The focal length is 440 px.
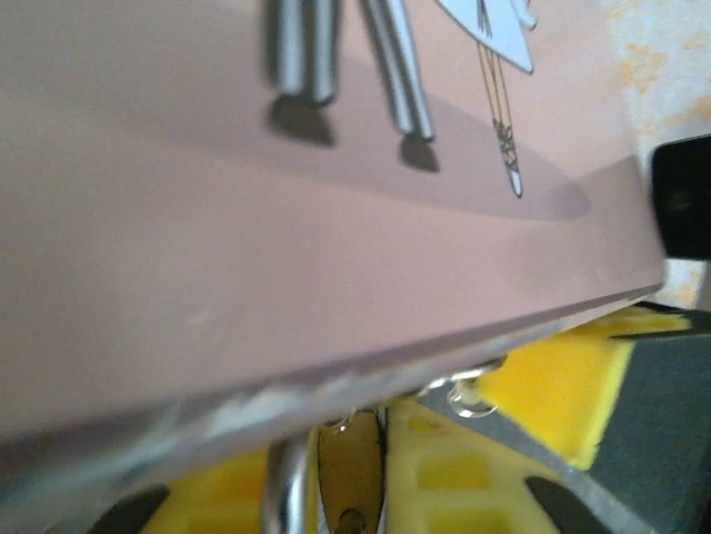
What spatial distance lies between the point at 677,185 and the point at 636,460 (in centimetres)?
9.8

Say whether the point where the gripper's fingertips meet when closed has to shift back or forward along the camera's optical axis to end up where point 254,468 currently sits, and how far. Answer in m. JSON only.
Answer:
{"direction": "back", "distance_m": 0.023}

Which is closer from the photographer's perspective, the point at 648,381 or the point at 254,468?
the point at 254,468

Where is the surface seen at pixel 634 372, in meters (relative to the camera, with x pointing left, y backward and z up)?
(-0.071, -0.107, -0.026)

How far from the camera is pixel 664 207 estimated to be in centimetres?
15.7

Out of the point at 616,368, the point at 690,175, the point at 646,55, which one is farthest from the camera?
the point at 646,55

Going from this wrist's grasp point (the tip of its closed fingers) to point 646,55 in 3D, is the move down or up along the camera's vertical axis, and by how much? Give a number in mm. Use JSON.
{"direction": "up", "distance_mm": 283}

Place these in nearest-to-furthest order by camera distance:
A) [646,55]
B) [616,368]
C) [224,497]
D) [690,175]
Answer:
1. [224,497]
2. [616,368]
3. [690,175]
4. [646,55]

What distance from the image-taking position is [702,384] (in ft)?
0.366

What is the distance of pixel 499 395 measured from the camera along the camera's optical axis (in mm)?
119

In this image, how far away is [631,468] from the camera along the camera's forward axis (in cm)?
11.0

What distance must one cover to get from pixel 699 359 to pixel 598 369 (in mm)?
28

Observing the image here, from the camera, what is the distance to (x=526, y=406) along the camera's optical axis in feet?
0.377

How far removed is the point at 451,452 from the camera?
71 mm

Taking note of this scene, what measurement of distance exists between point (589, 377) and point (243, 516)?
90 mm

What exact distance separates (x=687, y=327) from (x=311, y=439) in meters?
0.108

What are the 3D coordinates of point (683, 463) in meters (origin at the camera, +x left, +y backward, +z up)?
(-0.087, -0.112, -0.051)

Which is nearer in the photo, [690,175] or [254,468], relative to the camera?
[254,468]

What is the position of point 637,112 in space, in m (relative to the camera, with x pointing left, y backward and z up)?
(-0.347, -0.524, 0.188)

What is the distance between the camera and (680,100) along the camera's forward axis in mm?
497

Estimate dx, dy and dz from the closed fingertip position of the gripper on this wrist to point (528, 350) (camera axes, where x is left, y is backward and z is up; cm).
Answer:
(-4.7, -2.3, 1.3)

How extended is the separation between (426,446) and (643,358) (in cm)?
7.0

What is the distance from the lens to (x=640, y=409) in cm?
10.9

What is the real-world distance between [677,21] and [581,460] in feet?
1.901

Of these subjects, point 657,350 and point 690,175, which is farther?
point 690,175

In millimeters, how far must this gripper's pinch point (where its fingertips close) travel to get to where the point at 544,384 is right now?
54

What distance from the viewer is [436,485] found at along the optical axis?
0.208ft
